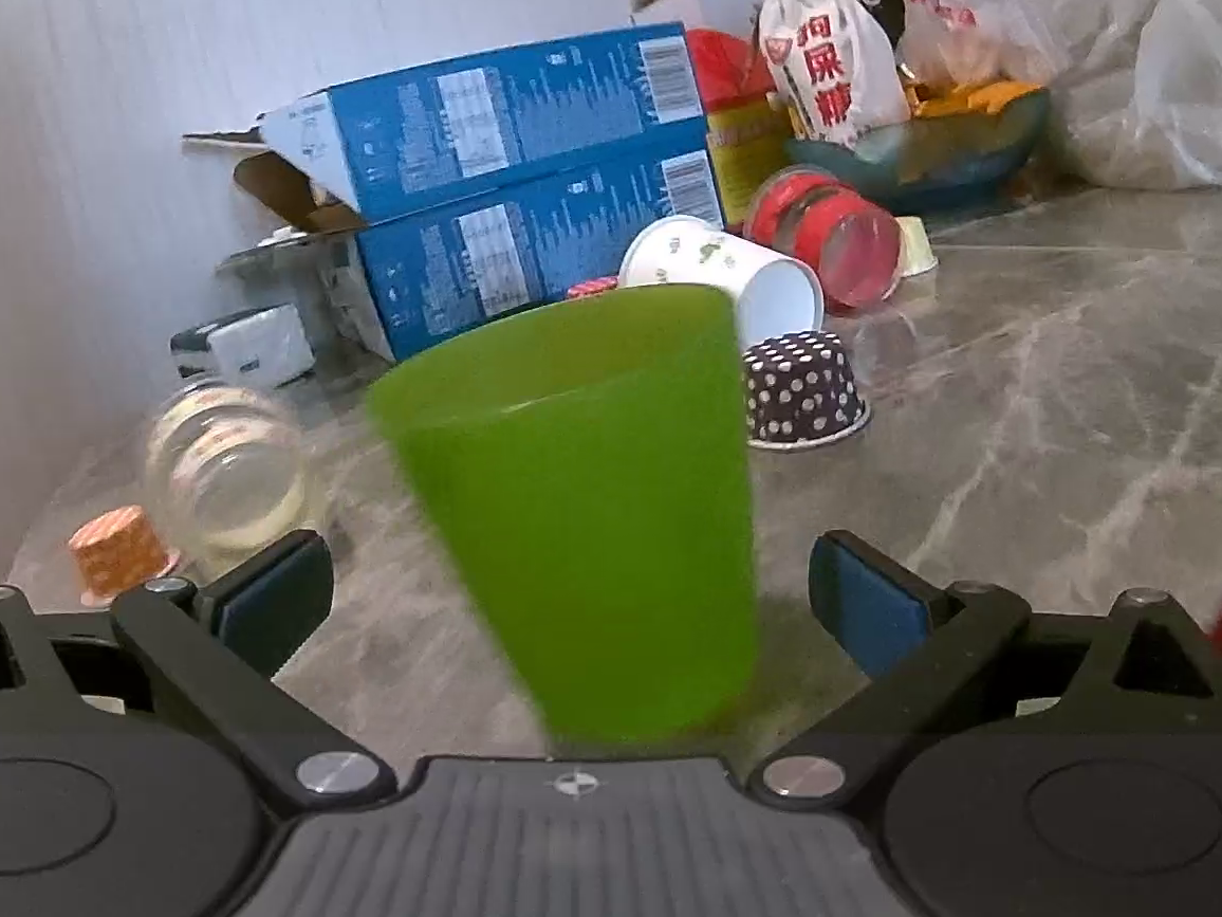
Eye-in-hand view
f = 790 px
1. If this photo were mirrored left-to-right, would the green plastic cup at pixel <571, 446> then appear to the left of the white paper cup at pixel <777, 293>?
No
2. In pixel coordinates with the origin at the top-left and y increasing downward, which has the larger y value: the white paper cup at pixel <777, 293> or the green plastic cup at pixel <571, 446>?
The green plastic cup
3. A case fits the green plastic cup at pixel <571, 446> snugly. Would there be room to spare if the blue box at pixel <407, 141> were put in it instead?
No
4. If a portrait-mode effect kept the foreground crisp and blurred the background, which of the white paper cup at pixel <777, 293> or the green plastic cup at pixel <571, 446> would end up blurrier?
The white paper cup
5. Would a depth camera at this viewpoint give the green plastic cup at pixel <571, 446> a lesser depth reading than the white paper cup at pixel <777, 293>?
Yes
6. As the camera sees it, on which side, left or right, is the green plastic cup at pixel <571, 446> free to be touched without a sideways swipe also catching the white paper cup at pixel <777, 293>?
Left
